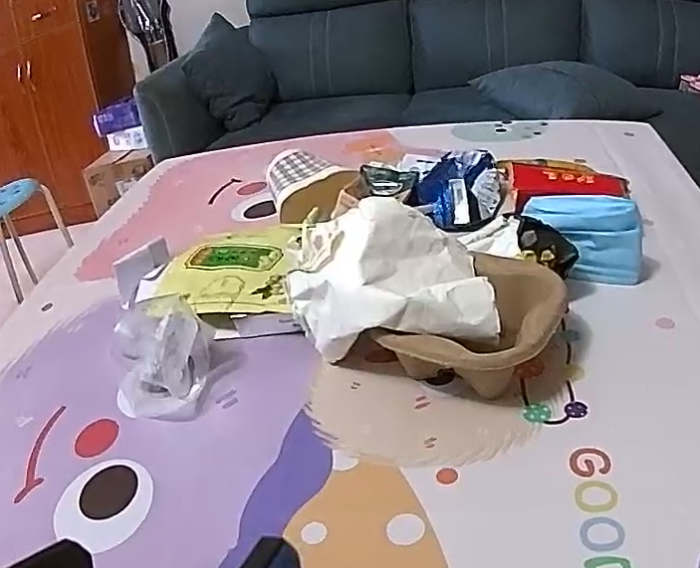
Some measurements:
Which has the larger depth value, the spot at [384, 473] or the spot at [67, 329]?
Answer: The spot at [67, 329]
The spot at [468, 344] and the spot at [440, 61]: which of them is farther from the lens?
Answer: The spot at [440, 61]
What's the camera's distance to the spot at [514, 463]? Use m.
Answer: Around 0.278 m
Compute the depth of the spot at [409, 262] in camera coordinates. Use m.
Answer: Around 0.333 m
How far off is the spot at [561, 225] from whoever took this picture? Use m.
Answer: Around 0.389 m
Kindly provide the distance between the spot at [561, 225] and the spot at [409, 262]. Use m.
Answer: Around 0.123 m
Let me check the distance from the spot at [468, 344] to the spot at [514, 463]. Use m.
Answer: Around 0.067 m
